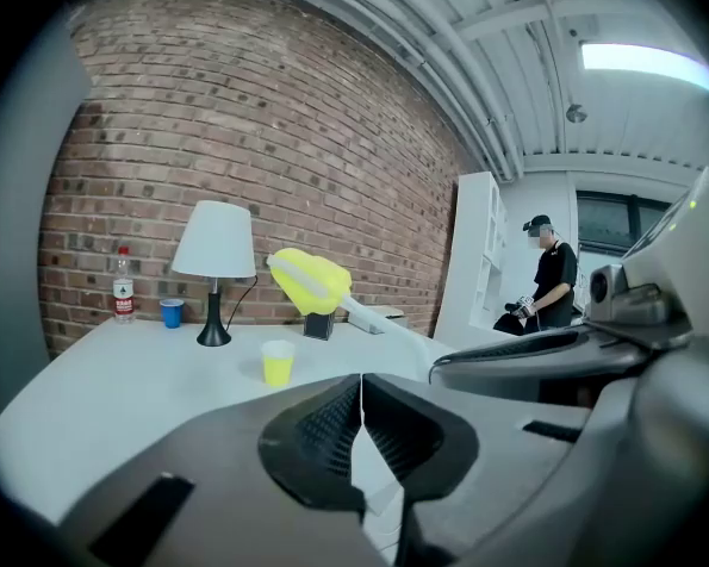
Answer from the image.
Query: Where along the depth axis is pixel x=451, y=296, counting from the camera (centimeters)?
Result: 122.2 cm
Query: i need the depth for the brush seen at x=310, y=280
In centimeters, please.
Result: 15.0 cm
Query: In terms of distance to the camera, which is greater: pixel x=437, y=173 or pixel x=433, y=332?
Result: pixel x=433, y=332
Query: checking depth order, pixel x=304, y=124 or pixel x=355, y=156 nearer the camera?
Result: pixel x=304, y=124
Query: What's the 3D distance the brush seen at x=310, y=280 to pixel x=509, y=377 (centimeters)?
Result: 14.7 cm
